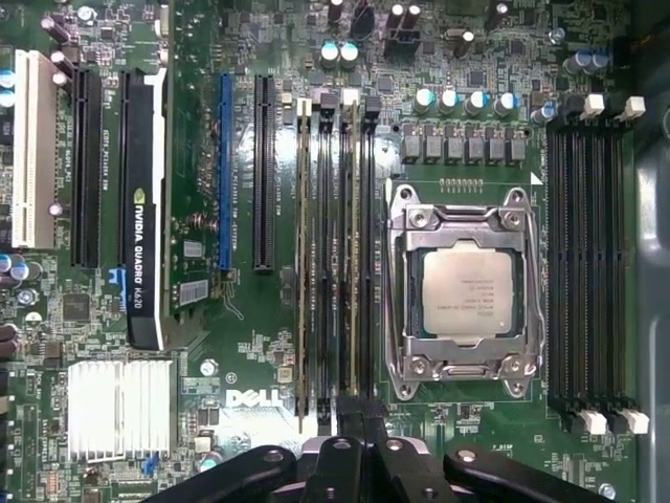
What's the depth of the black graphics card located at (142, 225) in this frame? A rough figure will do. Reply in plain English.
From the look of it, the black graphics card located at (142, 225) is 0.13m from the camera.
From where this photo was taken, how far away is the green motherboard located at (257, 399)? A rough figure will do. Reply in plain English.
From the lens, the green motherboard located at (257, 399) is about 0.20m away.
From the camera, how far is the spot at pixel (242, 31)? A rough figure will do. Reply in plain English.
From the viewpoint of this photo, the spot at pixel (242, 31) is 0.20m away.
What's the range from the camera to the processor socket located at (466, 294)? A rough figure will do. Reply in plain English.
The z-distance from the camera to the processor socket located at (466, 294) is 0.19m.
Let me know the depth of the spot at pixel (639, 291). A rough figure will do. Reply in plain English.
The scene depth at the spot at pixel (639, 291) is 0.21m.
